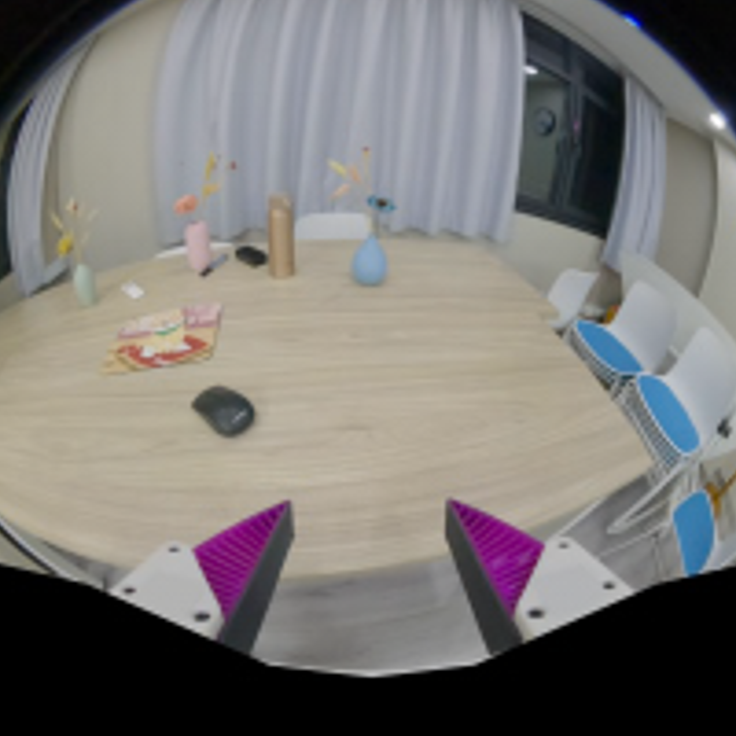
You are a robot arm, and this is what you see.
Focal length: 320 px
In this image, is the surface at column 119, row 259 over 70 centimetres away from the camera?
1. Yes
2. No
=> 1. Yes
